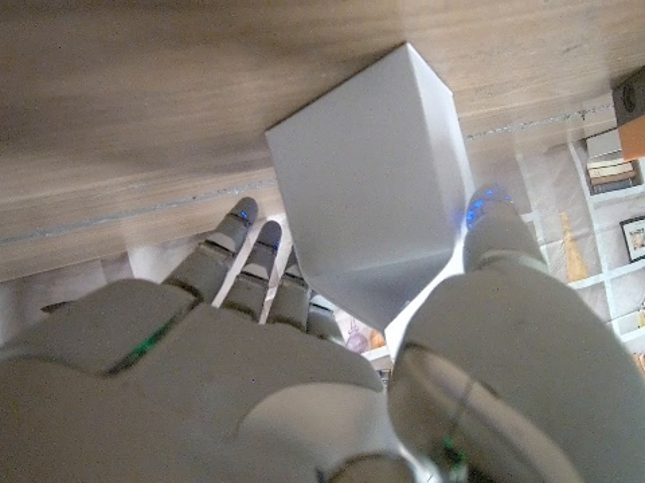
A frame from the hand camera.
<question>Quick one: depth of pixel column 145, row 95?</question>
<answer>About 10.3 centimetres.</answer>
<question>Estimate the camera's range to pixel column 206, row 74.</question>
<answer>It's 10.1 centimetres away.</answer>
<question>Under 100 centimetres from the camera, pixel column 586, row 267? (yes/no)</question>
<answer>yes</answer>
<question>Judging from the image, how far is pixel column 129, row 59 from pixel column 222, row 149?</question>
<answer>Looks like 8.1 centimetres.</answer>
<question>I need to know which of pixel column 222, row 149 and pixel column 465, row 54 is farther from the camera.</question>
<answer>The more distant is pixel column 222, row 149.</answer>
<question>Which is nearer to the camera, would you say: pixel column 129, row 59 or pixel column 359, row 334?</question>
<answer>Closer: pixel column 129, row 59</answer>
<question>Checking: how far is pixel column 145, row 95 from pixel column 465, row 54?</question>
<answer>Estimated: 13.0 centimetres.</answer>
